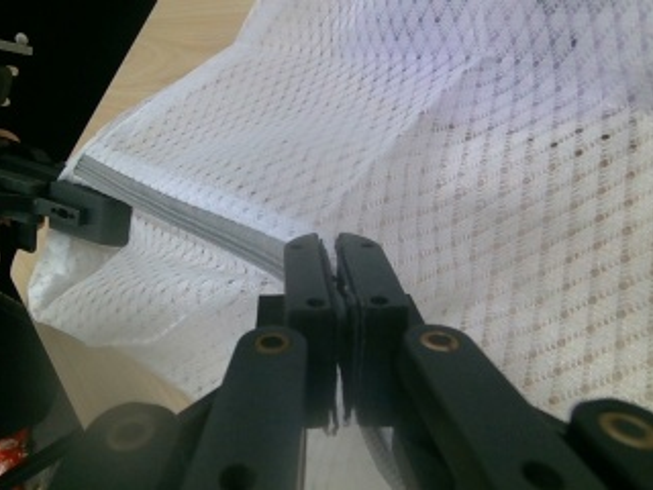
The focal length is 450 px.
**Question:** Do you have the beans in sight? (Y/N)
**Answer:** N

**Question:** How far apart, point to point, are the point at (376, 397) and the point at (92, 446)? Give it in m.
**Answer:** 0.047

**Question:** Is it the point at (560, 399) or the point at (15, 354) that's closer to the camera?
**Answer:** point at (560, 399)

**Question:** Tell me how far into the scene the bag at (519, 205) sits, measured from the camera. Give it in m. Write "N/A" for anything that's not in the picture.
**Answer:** 0.147

